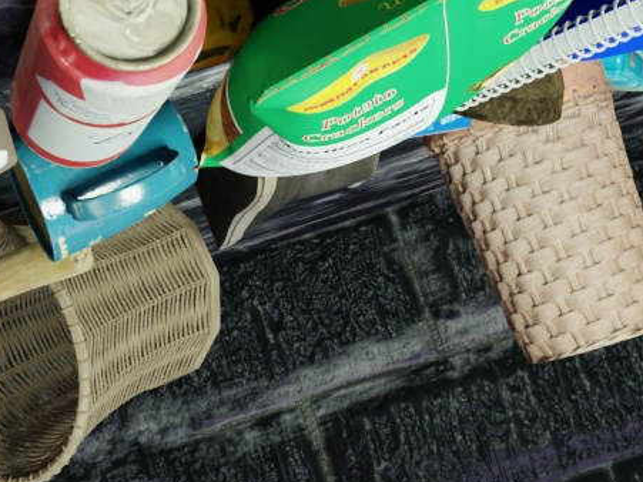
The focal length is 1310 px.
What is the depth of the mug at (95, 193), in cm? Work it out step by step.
Edge pixels: (19, 201), (196, 157)
Physical span ≈ 11.2 cm
Span in the image = √((196 − 19)² + (201 − 157)²) = 182 px
Distance = focal length × physical span / span in the image = 1310 × 11.2 / 182 = 80.6 cm
